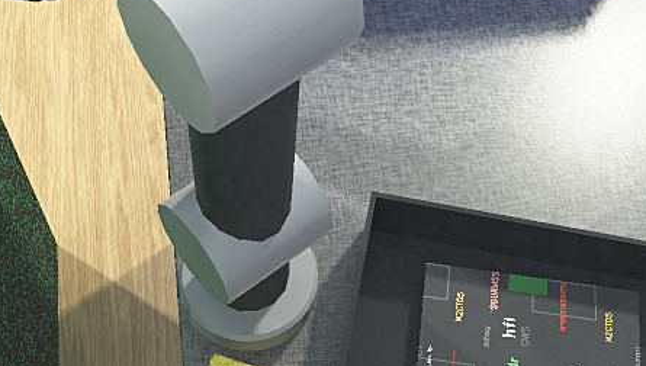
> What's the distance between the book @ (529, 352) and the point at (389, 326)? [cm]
13.8 cm
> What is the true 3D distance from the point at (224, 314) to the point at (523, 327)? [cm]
29.3 cm
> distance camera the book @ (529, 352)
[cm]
95.1 cm
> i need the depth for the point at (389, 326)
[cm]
98.3 cm
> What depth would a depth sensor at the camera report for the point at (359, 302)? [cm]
99.4 cm
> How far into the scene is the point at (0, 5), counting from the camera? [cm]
211.0 cm
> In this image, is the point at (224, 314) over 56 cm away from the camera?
Yes
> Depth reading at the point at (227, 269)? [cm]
81.1 cm
